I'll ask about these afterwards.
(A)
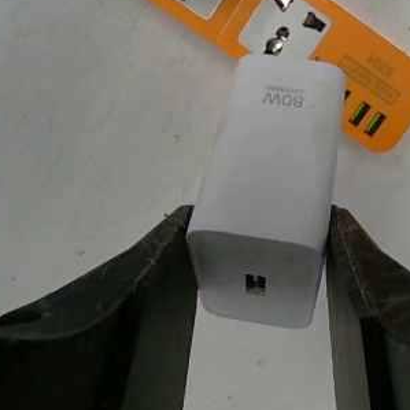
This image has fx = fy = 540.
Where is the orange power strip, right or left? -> right
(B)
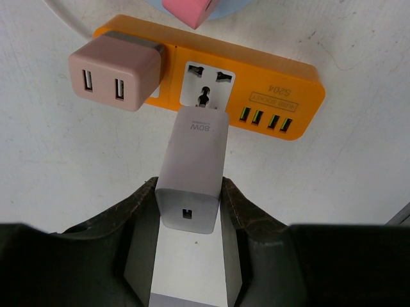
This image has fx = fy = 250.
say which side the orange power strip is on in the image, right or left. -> right
